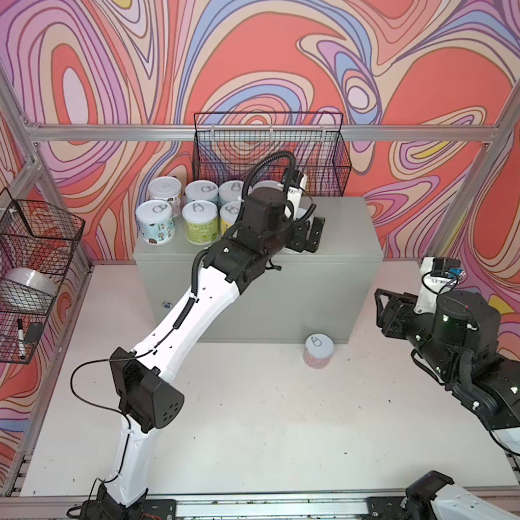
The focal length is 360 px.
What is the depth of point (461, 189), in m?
1.062
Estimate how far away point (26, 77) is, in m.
0.828
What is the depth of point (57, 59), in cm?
80.3
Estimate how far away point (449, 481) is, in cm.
66.0
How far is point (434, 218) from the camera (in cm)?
116.1
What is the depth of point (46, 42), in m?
0.778
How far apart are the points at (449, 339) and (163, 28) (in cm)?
83.0
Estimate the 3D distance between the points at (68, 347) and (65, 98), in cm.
64.2
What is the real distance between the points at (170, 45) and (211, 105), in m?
0.149
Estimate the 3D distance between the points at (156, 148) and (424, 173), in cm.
76.5
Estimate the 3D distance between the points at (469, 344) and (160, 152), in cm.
86.2
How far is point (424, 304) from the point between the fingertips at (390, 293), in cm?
9.8
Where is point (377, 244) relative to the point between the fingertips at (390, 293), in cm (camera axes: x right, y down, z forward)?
1.9, -10.7, 11.6
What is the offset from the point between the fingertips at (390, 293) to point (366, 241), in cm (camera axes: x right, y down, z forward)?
-0.4, -11.4, 12.0
